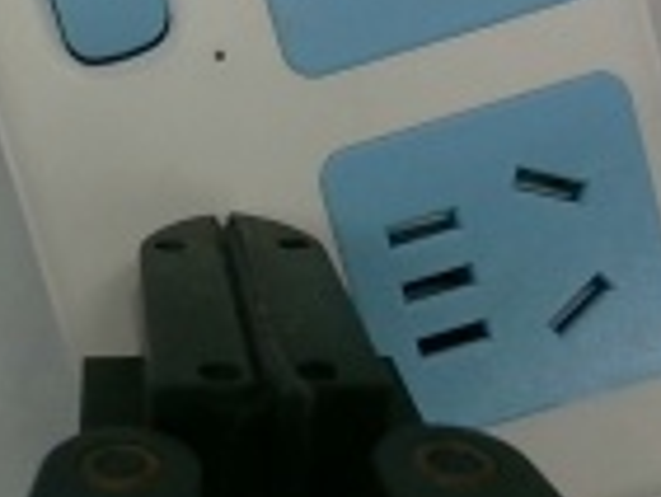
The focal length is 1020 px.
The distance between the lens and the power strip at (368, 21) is 108 mm.
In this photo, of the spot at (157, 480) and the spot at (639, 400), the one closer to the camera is the spot at (157, 480).
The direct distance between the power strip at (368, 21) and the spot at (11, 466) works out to 77 mm.
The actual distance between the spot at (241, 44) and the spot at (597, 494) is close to 64 mm.
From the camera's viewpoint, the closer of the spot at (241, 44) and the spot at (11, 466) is the spot at (241, 44).
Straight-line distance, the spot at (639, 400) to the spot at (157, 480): 68 mm.
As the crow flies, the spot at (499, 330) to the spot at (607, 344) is 12 mm.
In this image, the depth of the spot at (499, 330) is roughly 115 mm.
